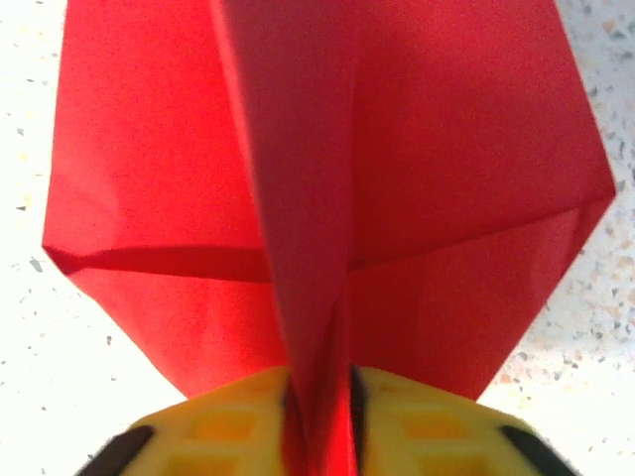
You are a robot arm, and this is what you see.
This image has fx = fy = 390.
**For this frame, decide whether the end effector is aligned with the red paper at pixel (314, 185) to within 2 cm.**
no

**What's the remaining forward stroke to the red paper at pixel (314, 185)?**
9 mm

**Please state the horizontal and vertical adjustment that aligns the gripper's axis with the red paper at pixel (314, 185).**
left: 2 mm, then up: 47 mm

